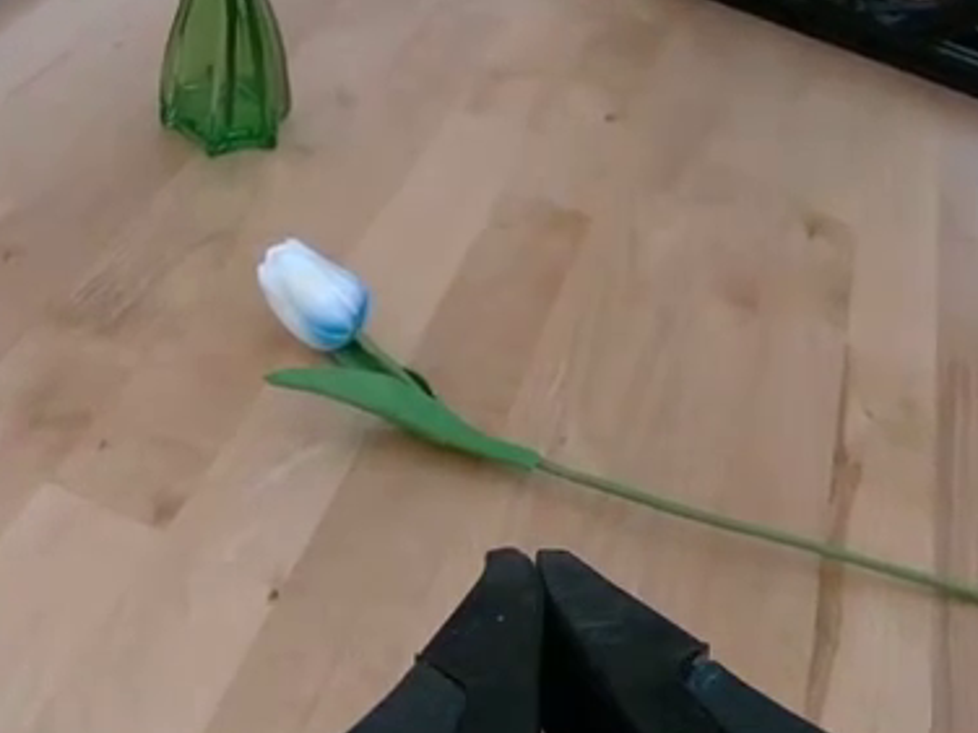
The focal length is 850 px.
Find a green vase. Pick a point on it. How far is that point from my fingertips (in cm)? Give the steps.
Where the fingertips would meet: pixel (529, 602), depth ≈ 11.0 cm
Green vase: pixel (222, 66), depth ≈ 39.1 cm
Forward = object depth - fingertip depth = 39.1 - 11.0 = 28.1 cm
Right of the fingertips ≈ -11.7 cm
Down from the fingertips ≈ -20.1 cm
Straight-line distance = √(forward² + right² + down²) = √(28.1² + (-11.7)² + (-20.1)²) = 36.5 cm
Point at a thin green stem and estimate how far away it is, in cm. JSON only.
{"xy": [836, 552], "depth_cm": 34.0}
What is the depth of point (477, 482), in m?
0.33
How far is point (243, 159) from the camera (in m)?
0.41
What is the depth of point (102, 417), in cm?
31.7
